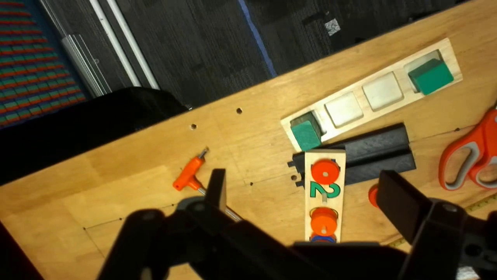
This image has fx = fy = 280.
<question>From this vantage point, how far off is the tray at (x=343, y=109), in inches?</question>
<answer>Around 15.0 in</answer>
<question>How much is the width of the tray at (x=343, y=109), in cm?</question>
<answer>Around 5.3 cm</answer>
